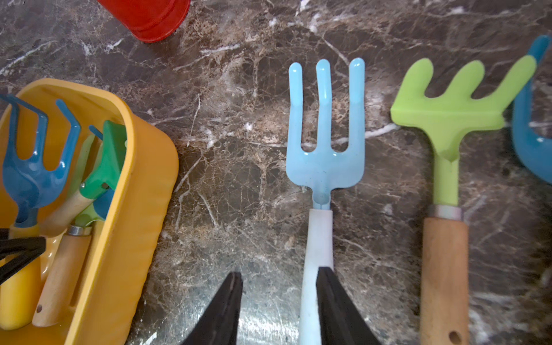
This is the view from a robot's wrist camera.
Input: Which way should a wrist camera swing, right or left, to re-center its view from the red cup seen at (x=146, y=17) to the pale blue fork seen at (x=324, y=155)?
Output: right
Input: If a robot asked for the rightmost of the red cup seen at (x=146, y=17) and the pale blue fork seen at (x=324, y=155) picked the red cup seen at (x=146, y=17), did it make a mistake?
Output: yes
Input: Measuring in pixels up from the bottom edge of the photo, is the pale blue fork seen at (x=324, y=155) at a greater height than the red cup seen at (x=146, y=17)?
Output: no
